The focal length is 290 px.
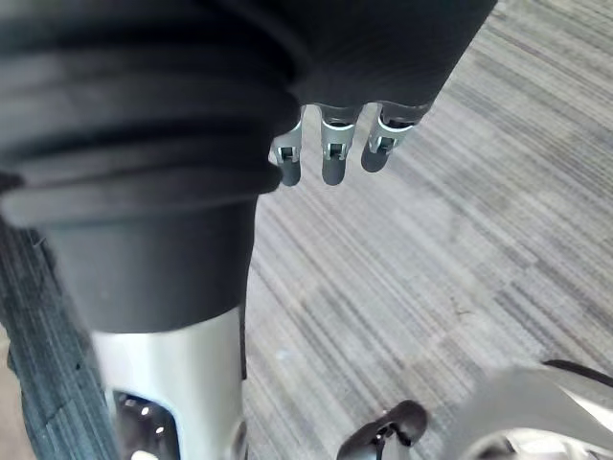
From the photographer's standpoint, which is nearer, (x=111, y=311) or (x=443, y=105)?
(x=111, y=311)

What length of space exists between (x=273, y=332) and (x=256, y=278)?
0.397 feet

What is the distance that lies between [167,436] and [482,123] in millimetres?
648

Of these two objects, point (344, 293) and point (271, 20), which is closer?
point (271, 20)

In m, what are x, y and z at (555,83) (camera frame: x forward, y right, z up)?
(0.498, 0.450, 0.276)

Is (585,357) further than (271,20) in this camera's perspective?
Yes

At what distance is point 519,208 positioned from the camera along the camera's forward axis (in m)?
0.49

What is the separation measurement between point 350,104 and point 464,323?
52.5cm

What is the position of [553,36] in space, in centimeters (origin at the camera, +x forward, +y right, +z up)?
(50.8, 46.0, 36.9)

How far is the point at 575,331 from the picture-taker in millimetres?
447

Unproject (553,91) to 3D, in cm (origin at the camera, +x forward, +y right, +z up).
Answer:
(49.7, 44.5, 26.2)

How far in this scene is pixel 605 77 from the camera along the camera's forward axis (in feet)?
1.56

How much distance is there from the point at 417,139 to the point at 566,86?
10.02 inches

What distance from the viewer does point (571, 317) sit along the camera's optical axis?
45.1 centimetres

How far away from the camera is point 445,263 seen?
522mm

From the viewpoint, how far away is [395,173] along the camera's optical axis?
56.9 cm

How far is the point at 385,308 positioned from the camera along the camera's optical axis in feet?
1.79

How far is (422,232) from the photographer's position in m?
0.54

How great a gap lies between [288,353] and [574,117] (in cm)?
66.9

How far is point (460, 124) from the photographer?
54.1cm

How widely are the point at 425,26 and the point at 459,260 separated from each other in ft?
1.73
